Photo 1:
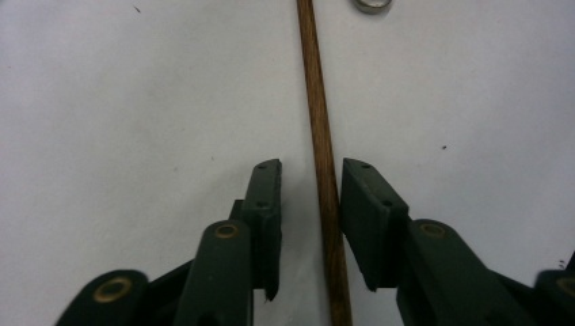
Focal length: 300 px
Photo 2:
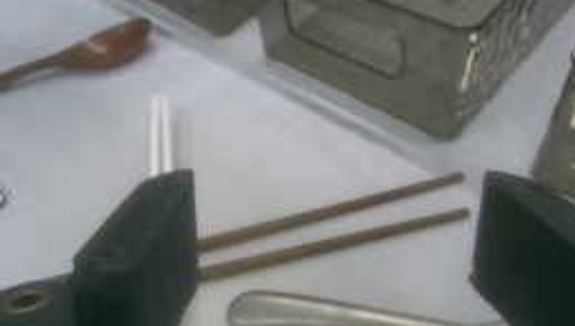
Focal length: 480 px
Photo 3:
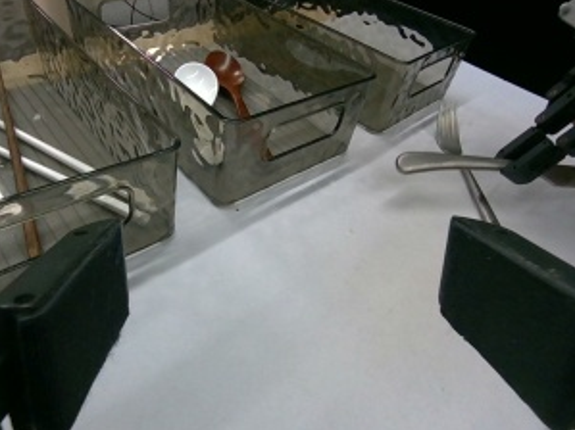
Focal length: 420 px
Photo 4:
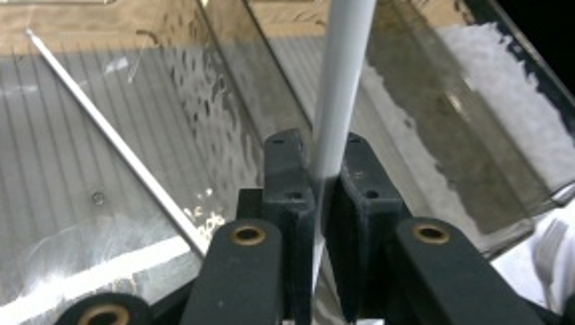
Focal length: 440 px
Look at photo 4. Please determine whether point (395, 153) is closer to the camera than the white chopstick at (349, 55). no
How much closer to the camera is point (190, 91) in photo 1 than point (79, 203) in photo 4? 0.134m
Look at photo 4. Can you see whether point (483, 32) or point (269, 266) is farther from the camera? point (483, 32)
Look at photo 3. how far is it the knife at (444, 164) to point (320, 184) 0.102m
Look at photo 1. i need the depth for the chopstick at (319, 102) 0.113m
